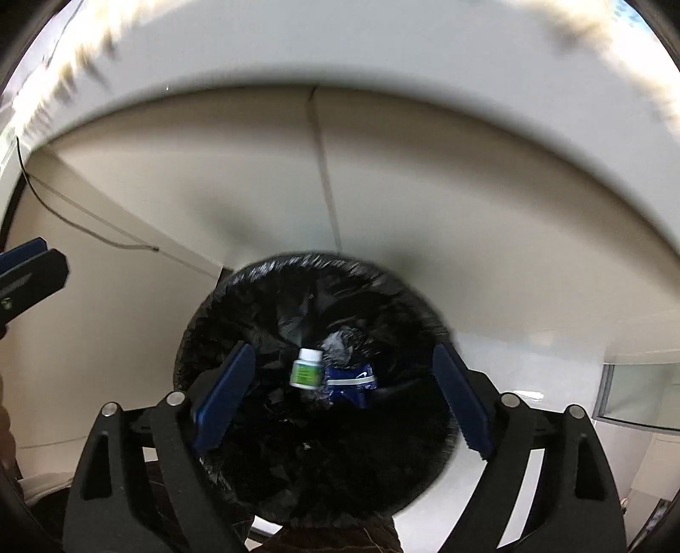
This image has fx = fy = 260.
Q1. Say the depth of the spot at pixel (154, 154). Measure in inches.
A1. 6.1

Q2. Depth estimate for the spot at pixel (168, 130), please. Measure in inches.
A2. 4.8

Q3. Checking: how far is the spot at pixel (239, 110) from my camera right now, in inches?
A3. 4.0

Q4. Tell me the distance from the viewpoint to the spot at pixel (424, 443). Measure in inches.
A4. 8.5

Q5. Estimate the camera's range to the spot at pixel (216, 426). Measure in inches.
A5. 2.6

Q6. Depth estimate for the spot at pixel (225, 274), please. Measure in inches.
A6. 32.3

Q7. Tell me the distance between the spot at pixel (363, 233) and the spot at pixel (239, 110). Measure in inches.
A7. 5.5

